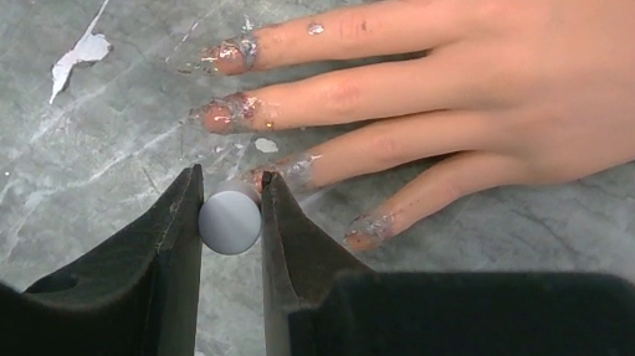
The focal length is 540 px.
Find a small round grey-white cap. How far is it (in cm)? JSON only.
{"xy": [230, 222], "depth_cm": 13.5}
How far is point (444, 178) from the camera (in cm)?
17.6
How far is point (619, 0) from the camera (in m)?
0.148
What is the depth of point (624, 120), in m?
0.153
